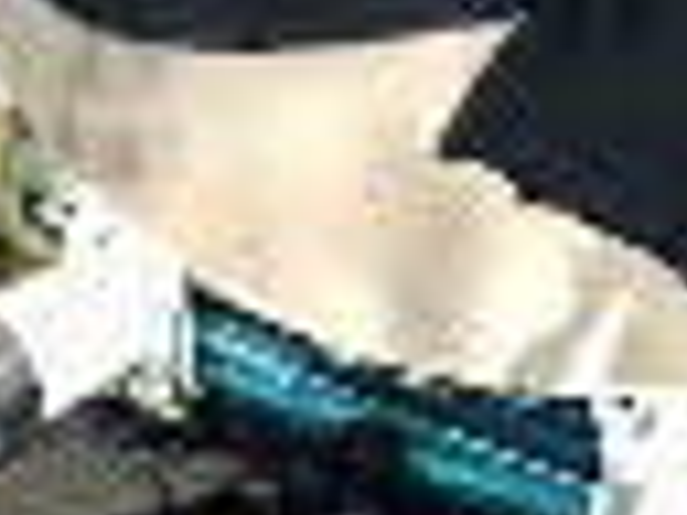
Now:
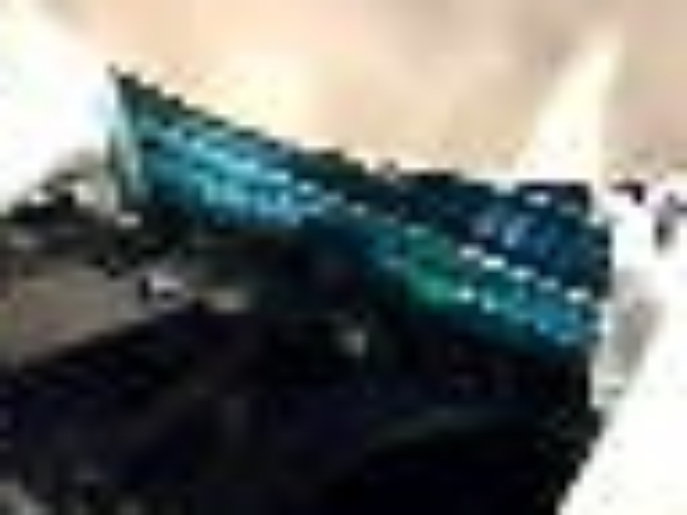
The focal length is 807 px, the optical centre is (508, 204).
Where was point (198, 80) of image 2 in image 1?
[297, 312]
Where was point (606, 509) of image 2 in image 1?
out of view
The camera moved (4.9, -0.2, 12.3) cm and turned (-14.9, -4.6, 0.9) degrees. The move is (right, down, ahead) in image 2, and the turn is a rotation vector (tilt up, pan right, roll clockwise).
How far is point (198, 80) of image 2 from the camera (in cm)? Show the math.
In image 1: (297, 312)
Lens distortion: too large to triangulate
Estimated depth ≈ 32.2 cm
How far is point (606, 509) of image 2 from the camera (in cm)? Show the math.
In image 1: out of view, so can't triangulate
Estimated depth ≈ 24.0 cm
